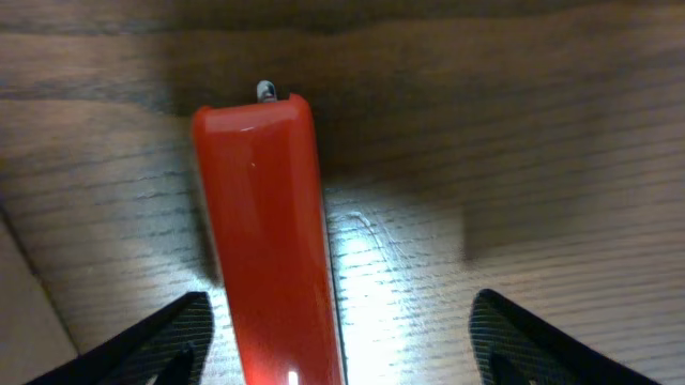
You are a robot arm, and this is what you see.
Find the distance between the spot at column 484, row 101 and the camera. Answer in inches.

3.6 inches

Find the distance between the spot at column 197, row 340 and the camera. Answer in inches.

3.5 inches

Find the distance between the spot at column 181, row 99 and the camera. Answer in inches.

3.4 inches

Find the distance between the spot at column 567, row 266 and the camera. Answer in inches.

4.3 inches

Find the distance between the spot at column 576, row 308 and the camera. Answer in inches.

4.6 inches

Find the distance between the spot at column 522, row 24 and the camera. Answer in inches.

3.3 inches

